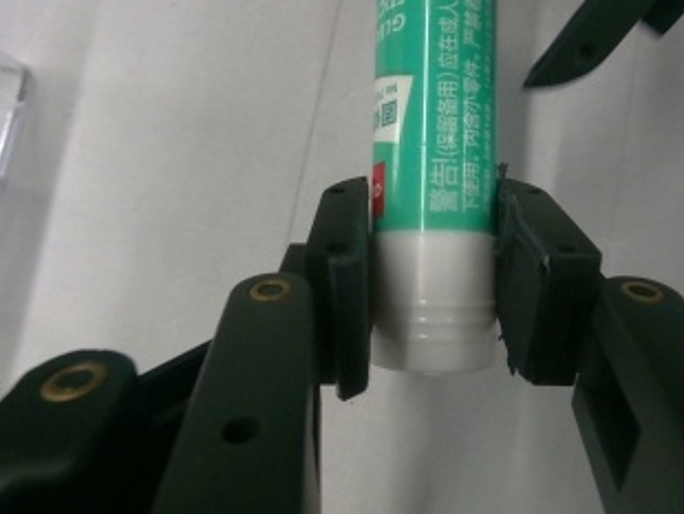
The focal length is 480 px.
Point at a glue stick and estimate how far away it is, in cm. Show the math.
Location: (433, 177)
Edges: (373, 186), (495, 186)
Span in pixels = 495 − 373 = 122 px
True span ≈ 2.2 cm
Depth = focal length × true span ÷ span in pixels = 480 × 2.2 ÷ 122 = 8.7 cm
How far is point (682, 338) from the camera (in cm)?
6.3
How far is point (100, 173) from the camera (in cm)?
15.9
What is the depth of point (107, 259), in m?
0.154
